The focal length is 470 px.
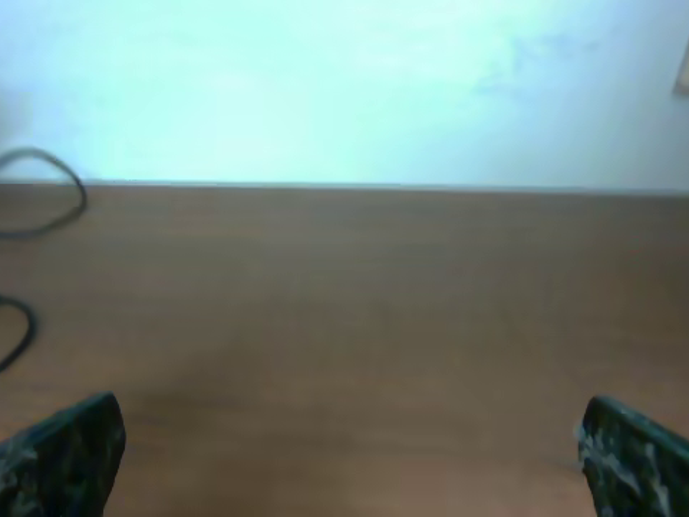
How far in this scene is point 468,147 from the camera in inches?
24.38

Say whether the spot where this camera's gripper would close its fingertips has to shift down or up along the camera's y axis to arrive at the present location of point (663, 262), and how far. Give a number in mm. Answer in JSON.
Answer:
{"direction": "up", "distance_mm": 31}

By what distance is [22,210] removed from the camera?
642 mm

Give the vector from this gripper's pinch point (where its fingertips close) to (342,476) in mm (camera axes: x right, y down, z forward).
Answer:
(-2, 108, 210)

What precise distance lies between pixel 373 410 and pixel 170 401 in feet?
0.515

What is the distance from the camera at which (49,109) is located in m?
0.647

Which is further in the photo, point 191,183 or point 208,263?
point 191,183

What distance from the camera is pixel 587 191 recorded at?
24.95 inches

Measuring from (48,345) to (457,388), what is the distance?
35.8 cm

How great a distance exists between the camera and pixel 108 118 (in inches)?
25.39

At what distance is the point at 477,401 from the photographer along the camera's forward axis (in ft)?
1.148

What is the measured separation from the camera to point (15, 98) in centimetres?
64.1

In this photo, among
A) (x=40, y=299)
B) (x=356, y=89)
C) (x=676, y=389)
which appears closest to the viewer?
(x=676, y=389)

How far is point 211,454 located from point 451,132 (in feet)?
1.567

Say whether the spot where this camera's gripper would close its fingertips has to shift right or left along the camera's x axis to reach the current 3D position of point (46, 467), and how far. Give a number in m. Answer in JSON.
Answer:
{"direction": "left", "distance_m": 0.048}

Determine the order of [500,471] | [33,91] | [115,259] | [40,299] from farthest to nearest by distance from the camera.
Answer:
[33,91], [115,259], [40,299], [500,471]

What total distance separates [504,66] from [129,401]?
0.537 m

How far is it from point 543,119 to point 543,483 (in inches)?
17.85

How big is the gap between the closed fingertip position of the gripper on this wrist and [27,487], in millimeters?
54

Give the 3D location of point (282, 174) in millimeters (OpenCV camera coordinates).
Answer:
(-89, -120, 666)

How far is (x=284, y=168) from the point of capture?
2.172 feet

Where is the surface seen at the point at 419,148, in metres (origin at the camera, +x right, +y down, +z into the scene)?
(0.102, -0.148, 0.627)

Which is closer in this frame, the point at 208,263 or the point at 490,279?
the point at 490,279

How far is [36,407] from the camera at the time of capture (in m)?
0.359

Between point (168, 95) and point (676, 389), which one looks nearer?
point (676, 389)

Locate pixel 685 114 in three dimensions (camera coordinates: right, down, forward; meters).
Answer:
(0.425, -0.180, 0.568)
